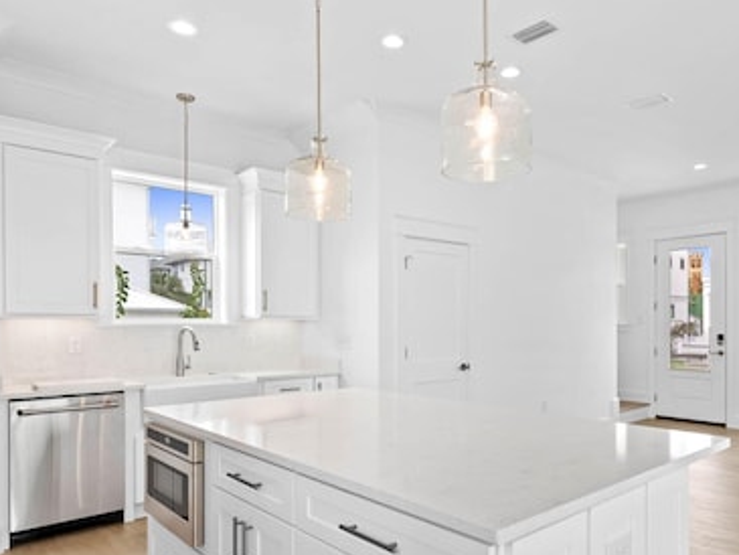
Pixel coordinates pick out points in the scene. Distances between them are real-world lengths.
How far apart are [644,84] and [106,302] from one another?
403cm

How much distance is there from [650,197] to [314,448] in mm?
7264

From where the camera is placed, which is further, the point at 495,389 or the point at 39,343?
the point at 495,389

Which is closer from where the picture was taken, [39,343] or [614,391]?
[39,343]

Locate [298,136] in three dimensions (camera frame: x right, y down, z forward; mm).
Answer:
(-577, -1185, 5324)

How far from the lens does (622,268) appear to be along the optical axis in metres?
7.99

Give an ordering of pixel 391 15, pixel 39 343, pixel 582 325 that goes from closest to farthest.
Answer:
pixel 391 15, pixel 39 343, pixel 582 325

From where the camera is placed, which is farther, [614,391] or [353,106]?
[614,391]

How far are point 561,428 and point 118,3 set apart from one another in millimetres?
3113

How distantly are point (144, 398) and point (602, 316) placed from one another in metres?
4.92

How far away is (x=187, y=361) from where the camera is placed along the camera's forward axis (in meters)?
4.75

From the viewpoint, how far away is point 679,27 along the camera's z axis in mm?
3309

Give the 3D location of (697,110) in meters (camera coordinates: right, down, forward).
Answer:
(2.61, -1.31, 4.56)

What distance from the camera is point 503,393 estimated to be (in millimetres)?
5374

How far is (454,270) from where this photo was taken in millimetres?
5083

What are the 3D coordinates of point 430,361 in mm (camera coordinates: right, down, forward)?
(519, 709, 4842)

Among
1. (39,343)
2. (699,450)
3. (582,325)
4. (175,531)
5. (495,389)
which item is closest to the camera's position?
(699,450)

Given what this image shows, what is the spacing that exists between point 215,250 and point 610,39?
3277 millimetres

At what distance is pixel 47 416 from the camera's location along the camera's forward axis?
364cm

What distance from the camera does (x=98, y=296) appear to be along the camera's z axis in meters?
4.18

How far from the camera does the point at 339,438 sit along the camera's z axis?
1.97 m

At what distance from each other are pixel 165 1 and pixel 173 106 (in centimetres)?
156

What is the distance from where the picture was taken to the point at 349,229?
489 centimetres
